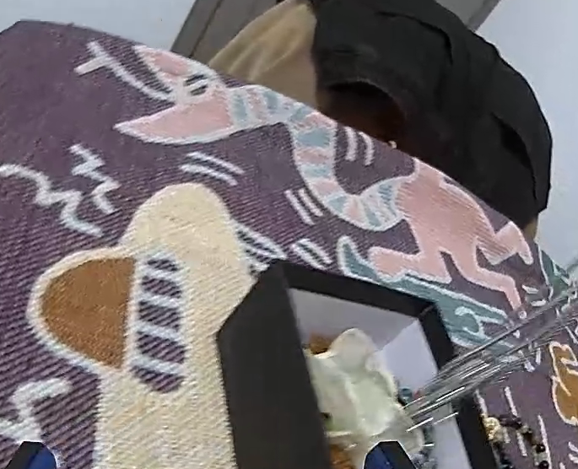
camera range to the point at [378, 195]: 18.0 in
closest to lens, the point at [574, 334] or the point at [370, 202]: the point at [370, 202]
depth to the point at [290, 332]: 7.6 in
